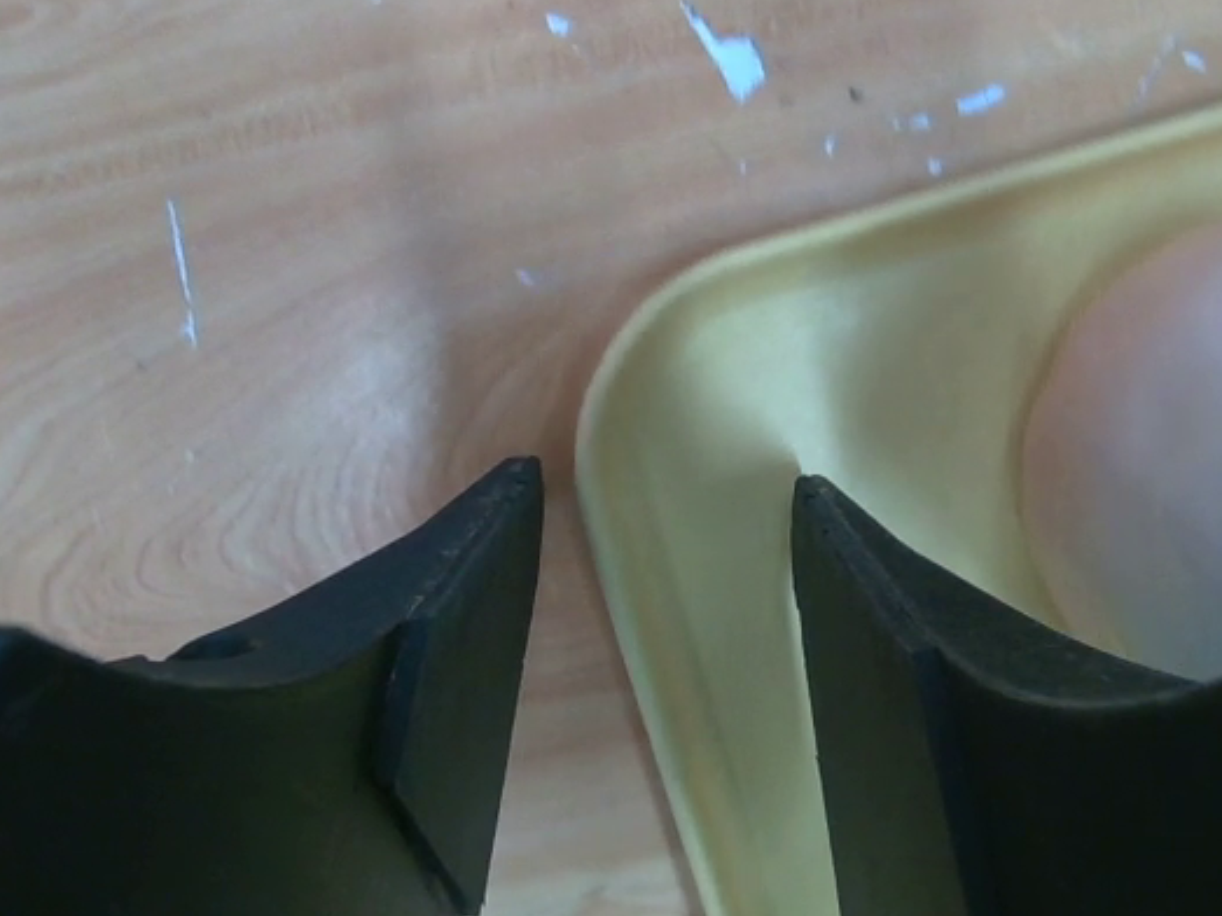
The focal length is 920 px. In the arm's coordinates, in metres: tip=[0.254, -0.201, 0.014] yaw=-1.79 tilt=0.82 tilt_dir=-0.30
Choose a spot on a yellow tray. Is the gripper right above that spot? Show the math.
Yellow tray: pixel (868, 351)
Where the gripper would land: (660, 489)
Error right in the image ≈ 0.034 m
Error up in the image ≈ 0.024 m
Image right, in the arm's axes = (cos(yaw), sin(yaw)) = (cos(-1.79), sin(-1.79)) = (-0.217, -0.976)
Image up, in the arm's axes = (-sin(yaw), cos(yaw)) = (0.976, -0.217)
Move = error right × image right + error up × image up = 0.034 × (-0.217, -0.976) + 0.024 × (0.976, -0.217) = (0.016, -0.038) m
Goal = tip + move = (0.254, -0.201) + (0.016, -0.038) = (0.270, -0.239) m
Distance to move = √(0.016² + (-0.038)²) = 0.041 m
Lined up (within 0.02 m)? 0.041 ≥ 0.02, so no
